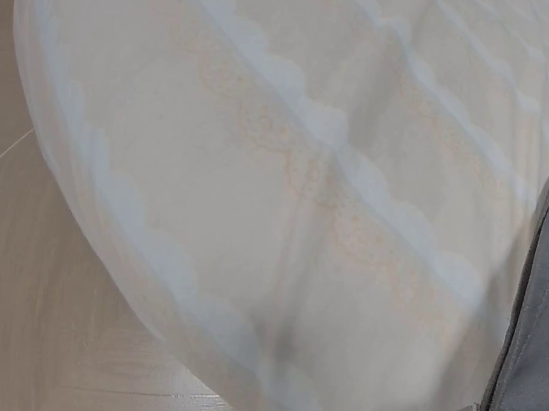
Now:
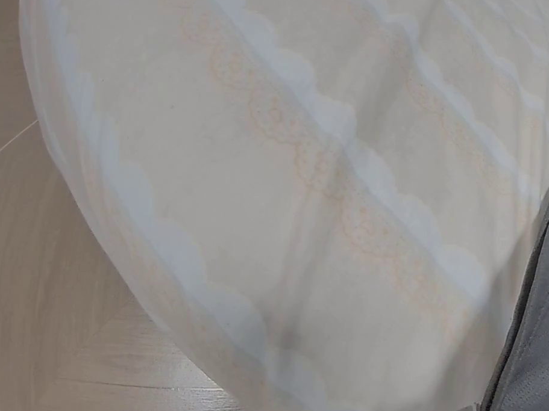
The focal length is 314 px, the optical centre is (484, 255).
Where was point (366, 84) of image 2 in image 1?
[358, 89]
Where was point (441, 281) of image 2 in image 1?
[436, 288]
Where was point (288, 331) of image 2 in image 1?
[282, 342]
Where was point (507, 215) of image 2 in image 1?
[504, 219]
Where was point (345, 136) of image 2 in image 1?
[336, 142]
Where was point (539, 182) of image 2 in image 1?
[535, 185]
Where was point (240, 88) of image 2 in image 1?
[230, 96]
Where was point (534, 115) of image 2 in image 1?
[530, 116]
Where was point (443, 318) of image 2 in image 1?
[439, 326]
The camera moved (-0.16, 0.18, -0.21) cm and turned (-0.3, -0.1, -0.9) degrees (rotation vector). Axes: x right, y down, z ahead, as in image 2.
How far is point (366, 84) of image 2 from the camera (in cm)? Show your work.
In image 1: (358, 89)
Lens distortion: too large to triangulate
Depth ≈ 12.7 cm
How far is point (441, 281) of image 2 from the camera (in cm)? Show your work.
In image 1: (436, 288)
Lens distortion: small
Without the rotation = (436, 288) rotated by (0.3, 0.1, 0.9) degrees = (436, 286)
Parallax in x = 436 − 441 = -5 px, too small to triangulate
Depth ≈ 12.8 cm
